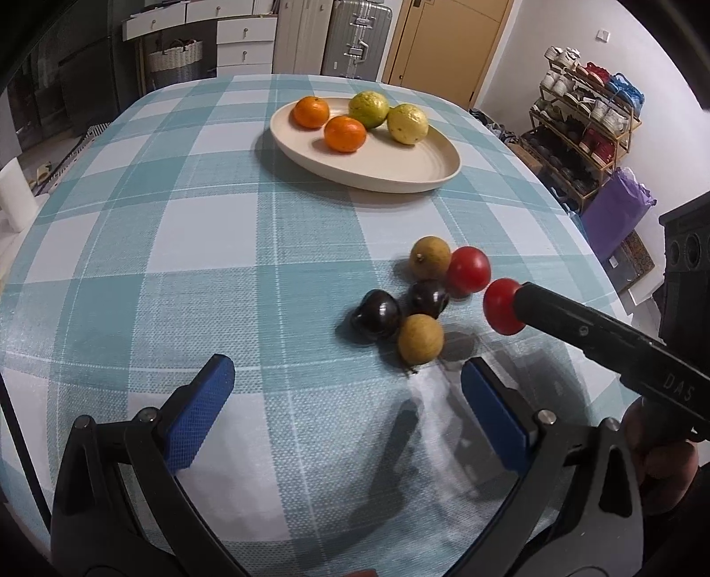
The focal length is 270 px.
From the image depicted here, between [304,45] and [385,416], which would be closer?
[385,416]

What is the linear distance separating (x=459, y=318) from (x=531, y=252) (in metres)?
0.141

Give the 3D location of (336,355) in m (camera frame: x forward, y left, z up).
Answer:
(0.140, 0.006, -0.041)

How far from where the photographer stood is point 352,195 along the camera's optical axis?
0.724ft

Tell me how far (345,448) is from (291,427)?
2.8 centimetres

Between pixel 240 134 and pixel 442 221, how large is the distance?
234 millimetres

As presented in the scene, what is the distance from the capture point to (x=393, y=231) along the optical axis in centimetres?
20.4

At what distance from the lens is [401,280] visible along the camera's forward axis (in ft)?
0.584

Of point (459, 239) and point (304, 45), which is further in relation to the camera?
point (304, 45)

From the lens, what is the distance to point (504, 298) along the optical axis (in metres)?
0.132

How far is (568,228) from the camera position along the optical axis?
293mm

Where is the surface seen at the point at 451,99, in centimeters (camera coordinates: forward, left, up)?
(211.4, -100.7, 174.3)

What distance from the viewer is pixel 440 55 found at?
67.56 inches

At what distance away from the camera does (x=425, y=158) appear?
11.13 inches

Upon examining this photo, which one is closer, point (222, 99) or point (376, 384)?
point (376, 384)

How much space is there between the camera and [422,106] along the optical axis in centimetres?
44.1

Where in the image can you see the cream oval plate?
(426, 175)

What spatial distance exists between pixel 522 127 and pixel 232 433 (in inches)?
103.23

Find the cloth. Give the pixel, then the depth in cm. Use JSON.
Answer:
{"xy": [503, 229], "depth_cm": 24.2}
